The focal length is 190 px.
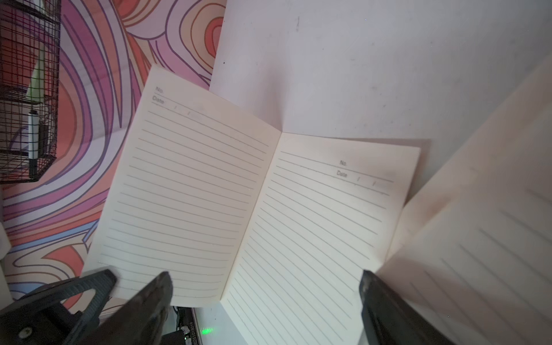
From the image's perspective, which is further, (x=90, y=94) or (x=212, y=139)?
(x=90, y=94)

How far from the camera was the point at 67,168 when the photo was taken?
0.443 metres

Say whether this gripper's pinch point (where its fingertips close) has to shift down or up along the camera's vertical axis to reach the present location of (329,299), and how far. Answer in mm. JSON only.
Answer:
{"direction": "down", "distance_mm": 42}

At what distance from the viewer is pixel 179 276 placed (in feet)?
0.717

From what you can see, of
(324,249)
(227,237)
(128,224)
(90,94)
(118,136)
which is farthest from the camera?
(118,136)

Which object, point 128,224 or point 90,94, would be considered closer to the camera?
point 128,224

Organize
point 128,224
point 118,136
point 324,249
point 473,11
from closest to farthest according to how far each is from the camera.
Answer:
point 473,11 < point 324,249 < point 128,224 < point 118,136

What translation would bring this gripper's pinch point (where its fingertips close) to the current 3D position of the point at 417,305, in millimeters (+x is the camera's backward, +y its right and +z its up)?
(10, 66, -4)

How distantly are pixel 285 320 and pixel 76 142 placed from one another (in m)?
0.553

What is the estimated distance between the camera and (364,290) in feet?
0.298

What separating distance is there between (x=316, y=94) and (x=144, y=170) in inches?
7.14

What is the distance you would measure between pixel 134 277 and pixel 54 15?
422 mm

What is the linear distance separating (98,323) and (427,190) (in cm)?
29.5

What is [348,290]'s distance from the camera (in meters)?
0.139

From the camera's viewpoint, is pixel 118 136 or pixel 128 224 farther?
pixel 118 136

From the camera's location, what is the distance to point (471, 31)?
103 mm

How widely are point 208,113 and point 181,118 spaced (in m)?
0.026

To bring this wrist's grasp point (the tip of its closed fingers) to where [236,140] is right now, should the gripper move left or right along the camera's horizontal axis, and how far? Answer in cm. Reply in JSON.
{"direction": "left", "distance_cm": 3.5}

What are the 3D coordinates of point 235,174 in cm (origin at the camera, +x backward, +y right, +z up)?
(-21.9, -3.7, -0.2)

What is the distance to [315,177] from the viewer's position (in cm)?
17.7

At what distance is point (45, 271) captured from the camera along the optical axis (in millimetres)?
478

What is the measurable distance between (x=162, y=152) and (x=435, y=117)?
21.5 centimetres

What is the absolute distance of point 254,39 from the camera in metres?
0.314

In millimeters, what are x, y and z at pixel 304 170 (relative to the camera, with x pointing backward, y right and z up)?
(-189, 36, 1)

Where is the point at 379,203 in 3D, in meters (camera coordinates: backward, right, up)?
(-0.130, 0.075, -0.019)

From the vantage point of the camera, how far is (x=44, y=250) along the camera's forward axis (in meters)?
0.465

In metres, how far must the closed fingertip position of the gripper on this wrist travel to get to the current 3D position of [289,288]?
0.105
